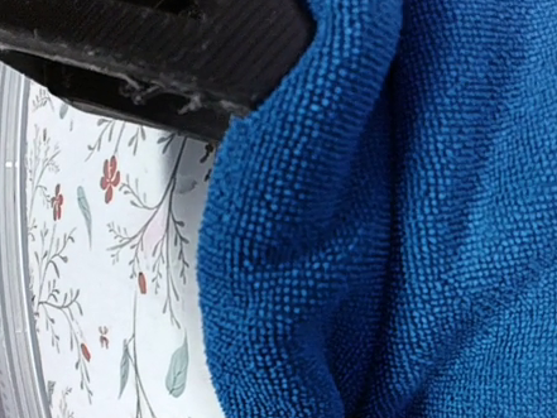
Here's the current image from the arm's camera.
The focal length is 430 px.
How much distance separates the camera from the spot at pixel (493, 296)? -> around 6.9 cm
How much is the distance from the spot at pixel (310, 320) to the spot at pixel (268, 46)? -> around 4.3 cm
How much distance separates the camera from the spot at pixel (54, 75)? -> around 10.5 cm
